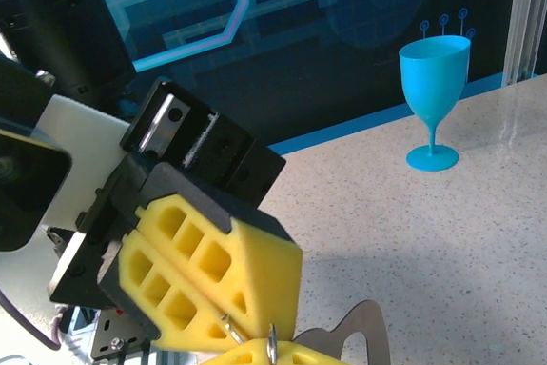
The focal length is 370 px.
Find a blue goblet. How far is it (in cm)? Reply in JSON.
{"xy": [432, 82], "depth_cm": 46.4}
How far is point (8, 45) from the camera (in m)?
0.17
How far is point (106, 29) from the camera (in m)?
0.18
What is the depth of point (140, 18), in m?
0.59
